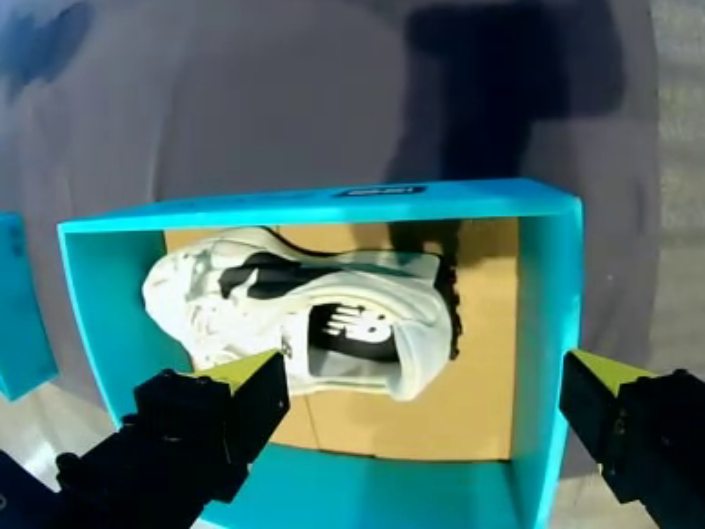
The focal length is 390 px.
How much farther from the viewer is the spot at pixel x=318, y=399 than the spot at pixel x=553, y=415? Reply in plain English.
About 19.5 cm.

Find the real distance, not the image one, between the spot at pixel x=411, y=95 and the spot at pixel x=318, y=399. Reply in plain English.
Best guess: 30.4 cm.

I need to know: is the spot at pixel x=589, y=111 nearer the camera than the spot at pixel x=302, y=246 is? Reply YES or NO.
YES

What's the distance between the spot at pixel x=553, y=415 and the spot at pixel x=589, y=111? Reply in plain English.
23.7 cm

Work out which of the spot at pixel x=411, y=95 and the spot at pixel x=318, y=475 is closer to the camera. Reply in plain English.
The spot at pixel x=411, y=95 is closest.

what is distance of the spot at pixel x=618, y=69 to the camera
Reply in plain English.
Maybe 23.3 cm.

